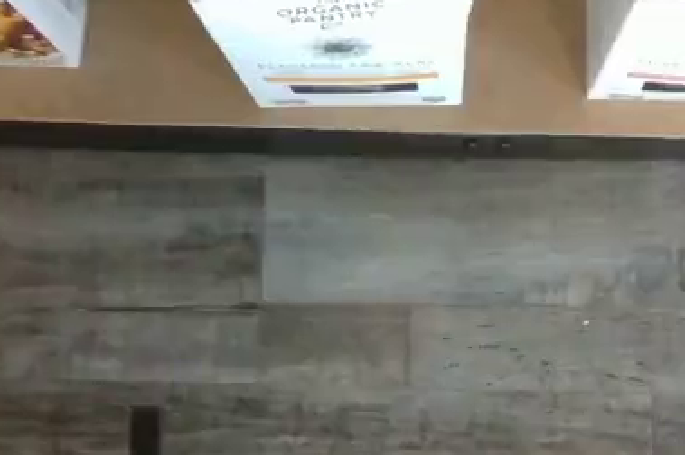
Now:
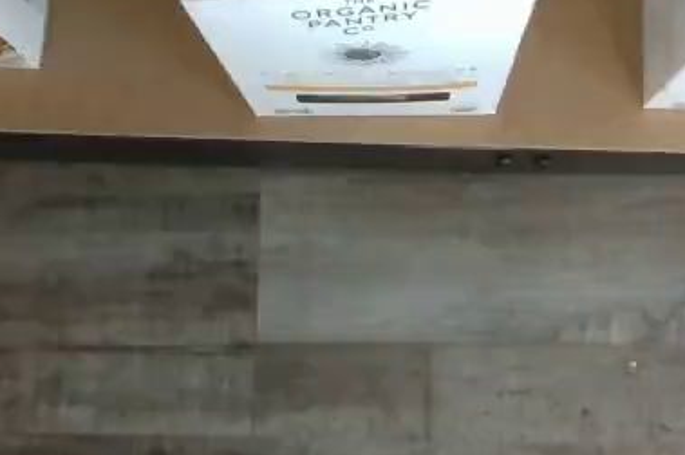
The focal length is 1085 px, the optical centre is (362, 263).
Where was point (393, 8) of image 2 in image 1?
[356, 6]
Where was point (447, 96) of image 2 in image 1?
[416, 86]
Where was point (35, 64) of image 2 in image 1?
[75, 63]
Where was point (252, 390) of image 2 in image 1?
[257, 344]
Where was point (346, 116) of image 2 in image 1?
[334, 105]
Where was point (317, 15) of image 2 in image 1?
[297, 12]
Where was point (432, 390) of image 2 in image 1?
[412, 345]
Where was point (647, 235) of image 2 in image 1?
[598, 211]
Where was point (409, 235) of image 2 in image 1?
[392, 212]
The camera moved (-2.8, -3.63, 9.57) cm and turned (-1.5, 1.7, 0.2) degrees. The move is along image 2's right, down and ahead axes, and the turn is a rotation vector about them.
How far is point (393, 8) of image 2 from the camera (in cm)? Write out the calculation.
Same point in image 1: (356, 6)
Lens distortion: small
With the camera's turn undone = (356, 6) rotated by (1.5, -1.7, -0.2) degrees = (323, -24)
Disparity in x = 323 − 393 = -70 px
Pixels from centre = 323 − 362 = -39 px
Depth = (focal length × move right − pixels from centre × move ahead) / disparity = (1085 × (-2.8) − (-39) × 9.57) / (-70) = (-3038 − (-373.23)) / (-70) = -2664.77 / (-70) = 38.1 cm
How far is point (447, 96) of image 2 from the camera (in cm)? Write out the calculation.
Same point in image 1: (416, 86)
Lens distortion: small
With the camera's turn undone = (416, 86) rotated by (1.5, -1.7, -0.2) degrees = (383, 57)
Disparity in x = 383 − 447 = -64 px
Pixels from centre = 383 − 362 = 21 px
Depth = (focal length × move right − pixels from centre × move ahead) / disparity = (1085 × (-2.8) − 21 × 9.57) / (-64) = (-3038 − 200.97) / (-64) = -3238.97 / (-64) = 50.6 cm
